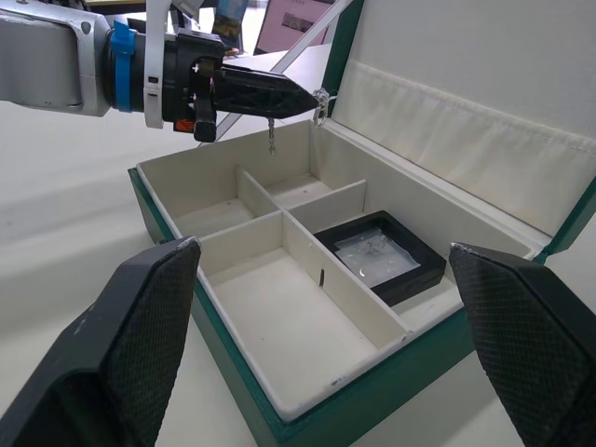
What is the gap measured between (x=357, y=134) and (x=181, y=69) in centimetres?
16.1

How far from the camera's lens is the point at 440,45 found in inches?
10.09

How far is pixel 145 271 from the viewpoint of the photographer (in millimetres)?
71

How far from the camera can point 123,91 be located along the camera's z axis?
0.22 meters

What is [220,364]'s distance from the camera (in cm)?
19.1

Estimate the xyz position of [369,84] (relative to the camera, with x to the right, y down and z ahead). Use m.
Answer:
(0.062, -0.121, 0.311)

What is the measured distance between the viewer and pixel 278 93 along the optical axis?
0.23 metres

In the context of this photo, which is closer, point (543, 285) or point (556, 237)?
point (543, 285)

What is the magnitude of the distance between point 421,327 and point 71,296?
22.6 cm

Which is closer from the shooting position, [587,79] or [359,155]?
[587,79]

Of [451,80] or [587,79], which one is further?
[451,80]

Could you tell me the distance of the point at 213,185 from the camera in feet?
1.02

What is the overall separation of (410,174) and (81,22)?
22.3cm

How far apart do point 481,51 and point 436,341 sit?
188 mm

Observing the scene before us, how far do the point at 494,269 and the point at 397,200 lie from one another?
20.0 centimetres

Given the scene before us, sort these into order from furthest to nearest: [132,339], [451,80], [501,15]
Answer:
[451,80] > [501,15] > [132,339]

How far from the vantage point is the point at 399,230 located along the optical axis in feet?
0.88

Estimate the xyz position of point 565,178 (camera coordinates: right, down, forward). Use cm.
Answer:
(15.2, -2.7, 20.3)

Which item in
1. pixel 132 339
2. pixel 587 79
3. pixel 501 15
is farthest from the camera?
pixel 501 15

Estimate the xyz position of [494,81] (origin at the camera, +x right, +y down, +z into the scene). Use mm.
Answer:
(127, -92, 229)

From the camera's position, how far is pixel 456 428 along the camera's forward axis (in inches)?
7.11

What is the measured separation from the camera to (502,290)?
0.254 feet

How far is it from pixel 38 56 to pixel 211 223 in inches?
6.16
